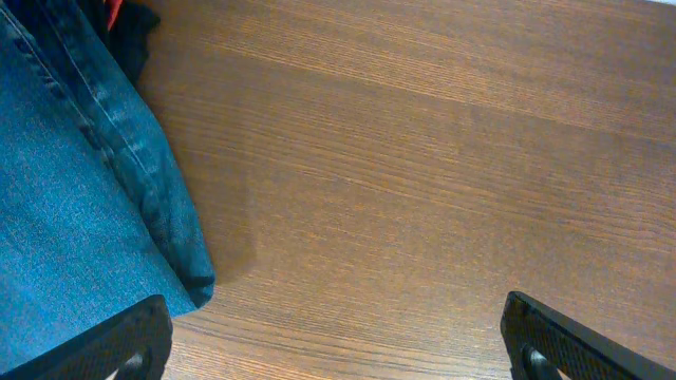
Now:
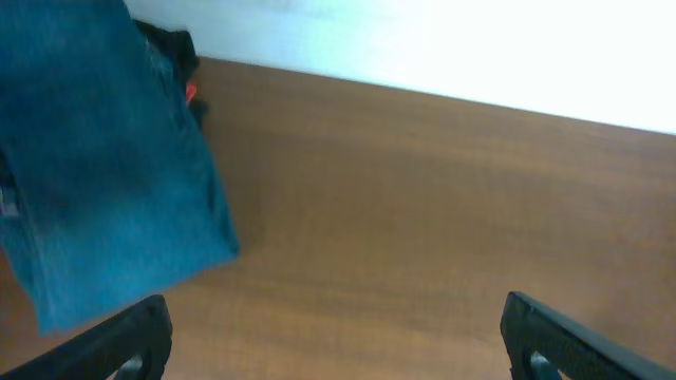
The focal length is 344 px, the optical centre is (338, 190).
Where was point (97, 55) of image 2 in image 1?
out of view
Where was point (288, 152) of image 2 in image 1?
[289, 105]
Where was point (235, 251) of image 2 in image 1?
[206, 292]
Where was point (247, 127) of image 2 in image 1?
[223, 55]
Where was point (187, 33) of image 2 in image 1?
out of view
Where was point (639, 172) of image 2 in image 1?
out of view
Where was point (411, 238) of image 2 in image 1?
[471, 261]
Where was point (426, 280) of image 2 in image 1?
[484, 328]
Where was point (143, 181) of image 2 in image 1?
[27, 213]
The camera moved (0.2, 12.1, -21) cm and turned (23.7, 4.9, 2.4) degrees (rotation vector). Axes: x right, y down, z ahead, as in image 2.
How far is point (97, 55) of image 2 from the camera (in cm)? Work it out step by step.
Same point in image 1: out of view, so can't triangulate
Estimated depth ≈ 38.8 cm
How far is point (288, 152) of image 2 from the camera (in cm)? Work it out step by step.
Same point in image 1: (289, 105)
Lens distortion: small
Without the rotation = (289, 105) rotated by (-23.7, -4.9, -2.4) degrees = (259, 252)
Disparity in y = 252 − 152 = 100 px
Pixels from centre = 252 − 190 = 62 px
Depth = (focal length × move down − pixels from centre × move ahead) / disparity = (344 × 12.1 − 62 × (-21)) / 100 = (4162.4 − (-1302)) / 100 = 5464.4 / 100 = 54.6 cm
